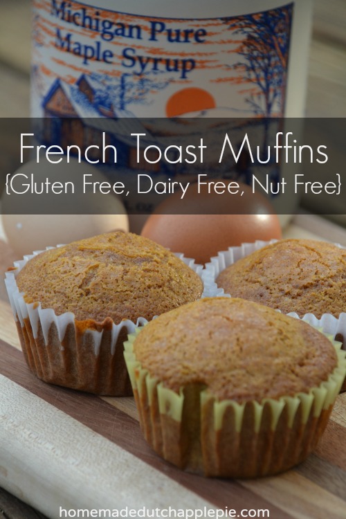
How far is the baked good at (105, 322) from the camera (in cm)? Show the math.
Opposite edges: (4, 285), (203, 285)
Real size: about 6.8 cm
Size in the image = 203 - 4 = 199 px
Focal length: about 2910 px
Distance from the camera = focal length * real size / size in the image = 2910 * 6.8 / 199 = 99.4 cm
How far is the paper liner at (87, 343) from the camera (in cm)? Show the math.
Opposite edges: (15, 262), (130, 394)
Real size: about 6.0 cm
Size in the image = sqrt((130 - 15)^2 + (394 - 262)^2) = 175 px
Distance from the camera = focal length * real size / size in the image = 2910 * 6.0 / 175 = 99.8 cm
